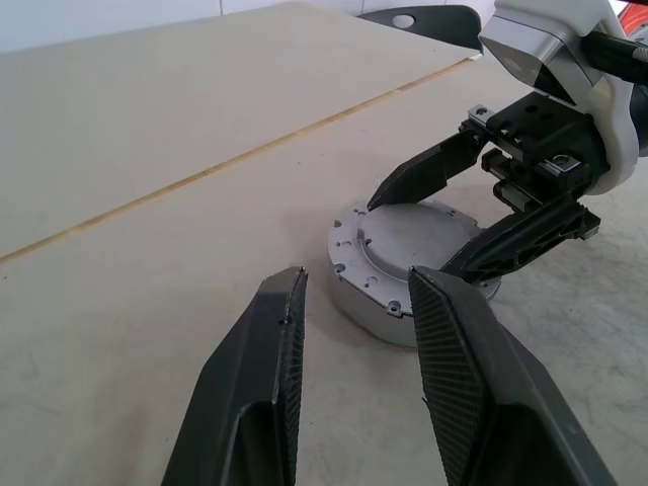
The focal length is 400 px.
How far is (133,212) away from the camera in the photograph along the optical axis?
0.276 m

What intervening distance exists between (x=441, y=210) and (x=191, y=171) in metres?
0.196

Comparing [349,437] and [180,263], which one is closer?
[349,437]

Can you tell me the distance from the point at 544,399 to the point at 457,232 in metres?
0.167

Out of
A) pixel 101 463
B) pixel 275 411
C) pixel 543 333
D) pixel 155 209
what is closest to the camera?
pixel 275 411

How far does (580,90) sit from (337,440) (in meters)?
0.179

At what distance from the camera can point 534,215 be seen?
17.0 centimetres

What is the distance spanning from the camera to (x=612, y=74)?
5.72 inches

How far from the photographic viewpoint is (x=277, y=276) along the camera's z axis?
8.7 centimetres

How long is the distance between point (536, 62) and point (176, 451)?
169mm

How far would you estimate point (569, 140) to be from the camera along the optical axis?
0.175 metres

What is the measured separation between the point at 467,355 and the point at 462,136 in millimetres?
185

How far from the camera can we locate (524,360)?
0.205 ft

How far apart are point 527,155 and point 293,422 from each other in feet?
0.547

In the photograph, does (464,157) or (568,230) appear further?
(464,157)

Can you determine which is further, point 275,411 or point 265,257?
point 265,257

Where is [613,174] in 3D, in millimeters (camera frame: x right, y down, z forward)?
(134, -33, 184)

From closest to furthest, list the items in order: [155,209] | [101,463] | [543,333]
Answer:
[101,463]
[543,333]
[155,209]

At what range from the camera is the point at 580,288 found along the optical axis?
24.4 cm

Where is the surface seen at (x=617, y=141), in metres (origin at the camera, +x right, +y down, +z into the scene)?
(0.127, -0.046, 0.173)

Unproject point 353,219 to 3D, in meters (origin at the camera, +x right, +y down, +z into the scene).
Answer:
(0.016, -0.015, 0.230)

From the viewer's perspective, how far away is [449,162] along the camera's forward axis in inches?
9.03

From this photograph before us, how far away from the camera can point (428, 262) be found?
197 millimetres
